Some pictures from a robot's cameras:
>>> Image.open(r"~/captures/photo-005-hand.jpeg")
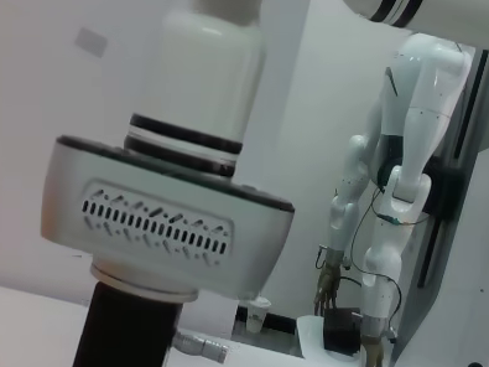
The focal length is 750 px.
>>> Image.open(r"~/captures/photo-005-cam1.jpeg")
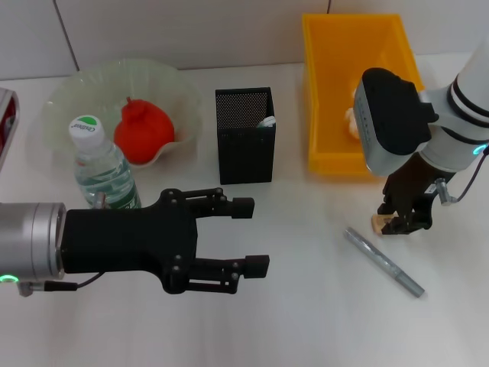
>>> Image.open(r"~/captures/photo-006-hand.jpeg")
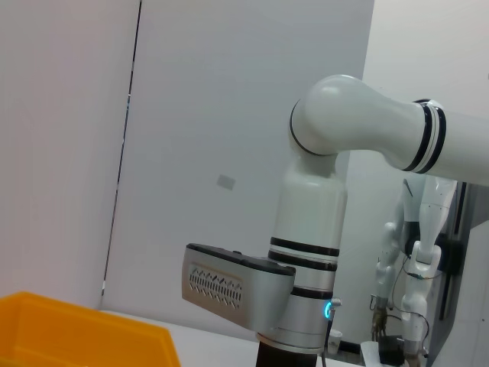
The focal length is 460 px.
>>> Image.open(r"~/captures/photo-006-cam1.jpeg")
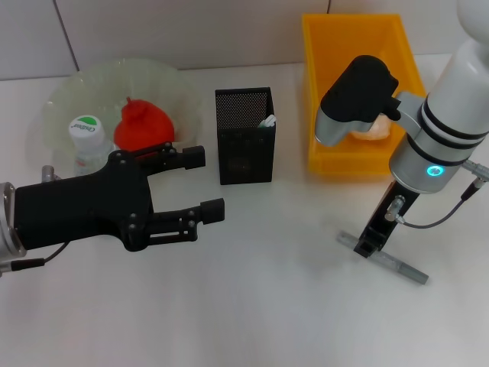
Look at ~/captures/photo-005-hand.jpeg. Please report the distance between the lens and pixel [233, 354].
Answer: 73.5 cm.
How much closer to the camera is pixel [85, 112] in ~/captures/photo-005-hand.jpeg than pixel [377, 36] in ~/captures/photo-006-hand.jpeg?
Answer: 176.1 cm.
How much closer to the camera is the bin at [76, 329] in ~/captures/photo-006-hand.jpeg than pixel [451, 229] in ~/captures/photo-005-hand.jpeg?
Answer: 146.9 cm.
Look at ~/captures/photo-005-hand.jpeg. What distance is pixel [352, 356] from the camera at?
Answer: 210.8 cm.
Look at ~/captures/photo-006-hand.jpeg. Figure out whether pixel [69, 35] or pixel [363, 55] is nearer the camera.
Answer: Pixel [69, 35].
